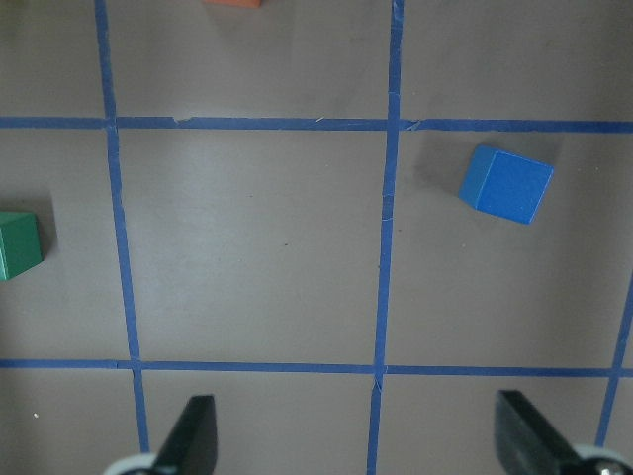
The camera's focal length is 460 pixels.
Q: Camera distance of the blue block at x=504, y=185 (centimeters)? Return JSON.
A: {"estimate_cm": 35.8}
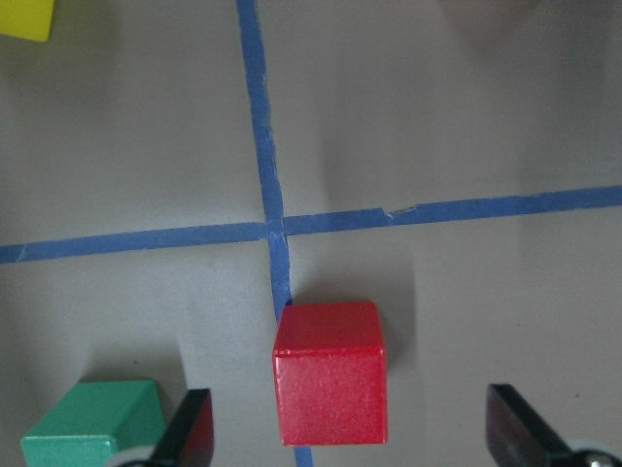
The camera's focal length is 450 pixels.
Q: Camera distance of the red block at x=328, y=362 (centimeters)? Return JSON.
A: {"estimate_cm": 19.3}
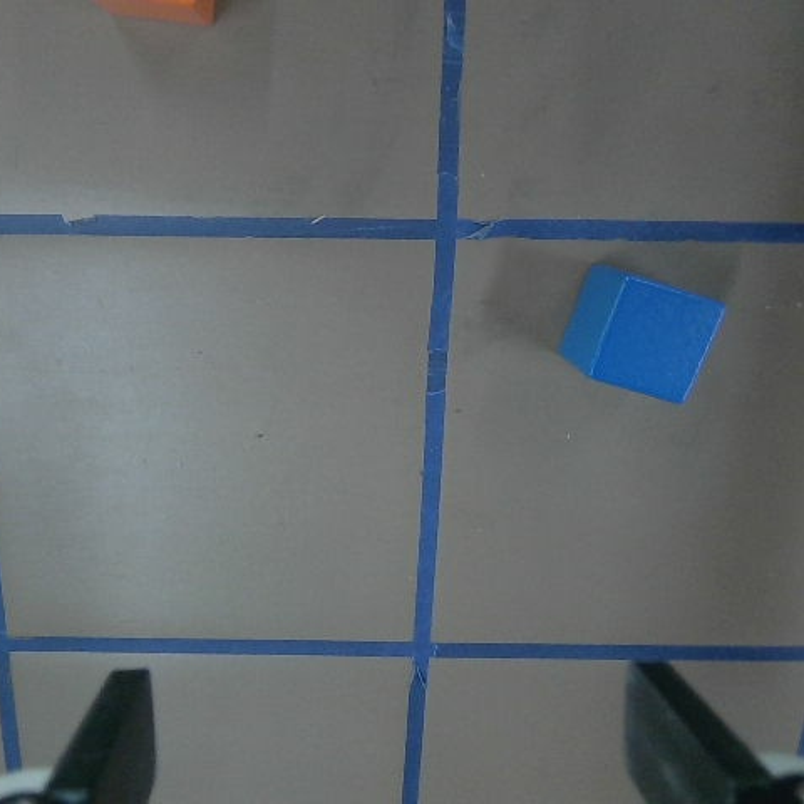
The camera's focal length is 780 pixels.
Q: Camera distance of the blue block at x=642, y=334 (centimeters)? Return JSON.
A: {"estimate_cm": 34.8}
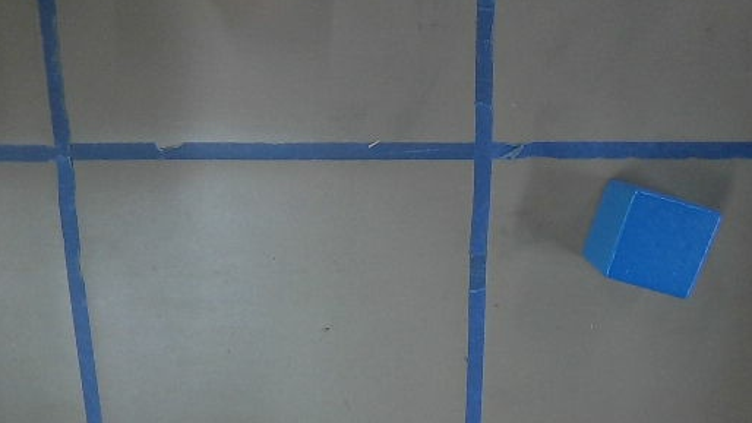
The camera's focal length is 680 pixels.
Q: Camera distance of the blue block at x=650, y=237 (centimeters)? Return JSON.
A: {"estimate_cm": 35.6}
